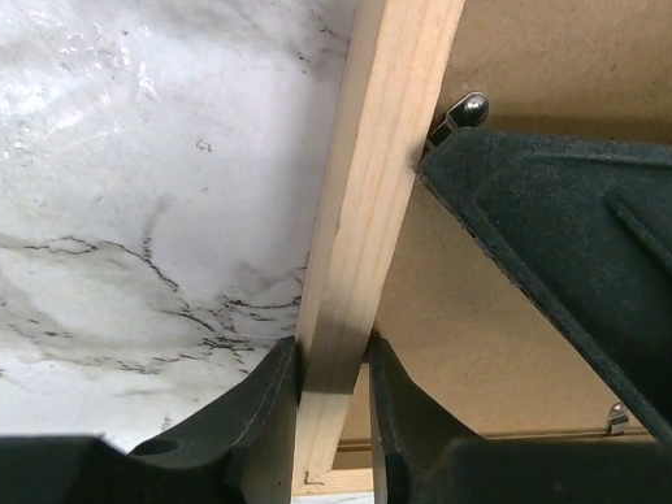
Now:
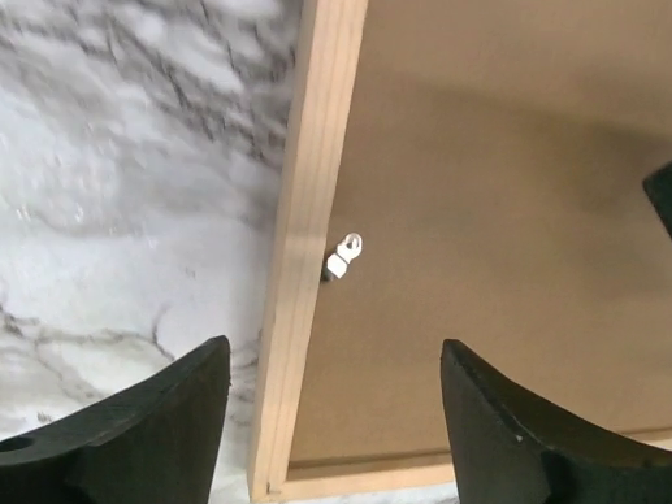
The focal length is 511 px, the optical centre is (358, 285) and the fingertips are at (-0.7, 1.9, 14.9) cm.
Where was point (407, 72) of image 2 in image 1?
out of view
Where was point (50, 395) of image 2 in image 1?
out of view
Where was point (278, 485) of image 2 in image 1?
[320, 474]
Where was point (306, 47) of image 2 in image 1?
out of view
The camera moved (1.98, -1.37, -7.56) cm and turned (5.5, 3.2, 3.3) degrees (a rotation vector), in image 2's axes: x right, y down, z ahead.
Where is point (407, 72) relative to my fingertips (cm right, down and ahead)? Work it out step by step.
In image 1: out of view, so can't triangulate
Depth by eye ≈ 17.0 cm
Right of the camera = (x − centre x) × depth ÷ focal length = (407 − 358) × 17.0 ÷ 511 = 1.6 cm
Down from the camera = (y − centre y) × depth ÷ focal length = (72 − 285) × 17.0 ÷ 511 = -7.1 cm
From the fingertips = (right, down, depth) − fingertips = (1.6, -7.1, 17.0) − (-0.7, 1.9, 14.9) = (2.3, -9.0, 2.1) cm
Between the fingers? no
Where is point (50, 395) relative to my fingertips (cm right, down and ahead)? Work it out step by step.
In image 1: out of view, so can't triangulate
Depth by eye ≈ 20.1 cm
Right of the camera ≈ -12.3 cm
Down from the camera ≈ 4.4 cm
From the fingertips = (right, down, depth) − fingertips = (-12.3, 4.4, 20.1) − (-0.7, 1.9, 14.9) = (-11.6, 2.5, 5.2) cm
Between the fingers? no
